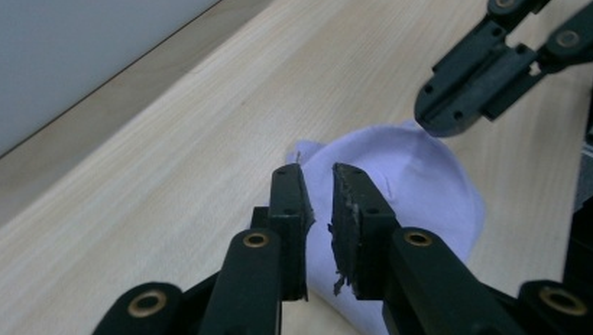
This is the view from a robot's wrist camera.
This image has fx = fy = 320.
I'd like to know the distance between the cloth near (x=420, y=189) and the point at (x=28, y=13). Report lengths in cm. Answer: 18.3cm
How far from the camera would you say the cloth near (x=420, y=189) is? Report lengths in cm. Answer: 15.2cm
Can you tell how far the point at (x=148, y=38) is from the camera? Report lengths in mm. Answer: 187mm
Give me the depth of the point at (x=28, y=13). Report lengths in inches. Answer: 4.8in
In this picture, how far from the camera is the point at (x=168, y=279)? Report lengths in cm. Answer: 13.3cm
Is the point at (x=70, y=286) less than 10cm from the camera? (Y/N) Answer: N
